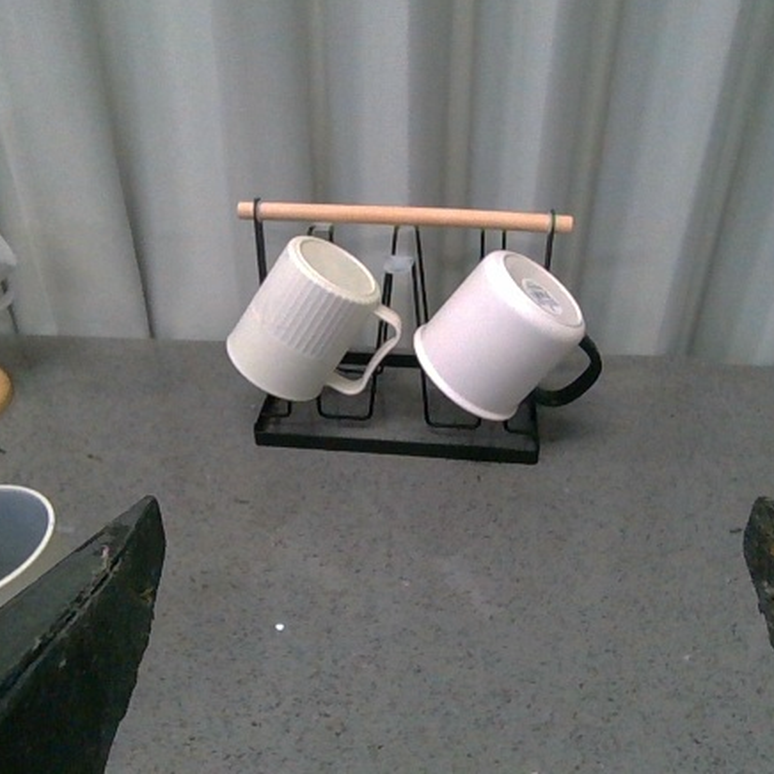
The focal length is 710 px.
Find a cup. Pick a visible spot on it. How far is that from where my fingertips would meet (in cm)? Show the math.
Where the fingertips would meet: at (438, 515), depth ≈ 10.0 cm
Cup: at (316, 299), depth ≈ 47.9 cm
Ahead = object depth - fingertip depth = 47.9 - 10.0 = 37.9 cm
Right of the fingertips ≈ -5.2 cm
Down from the fingertips ≈ -6.1 cm
Total distance = √(ahead² + right² + down²) = √(37.9² + (-5.2)² + (-6.1)²) = 38.7 cm
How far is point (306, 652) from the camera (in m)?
0.404
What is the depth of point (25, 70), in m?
0.568
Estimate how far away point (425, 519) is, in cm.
49.6
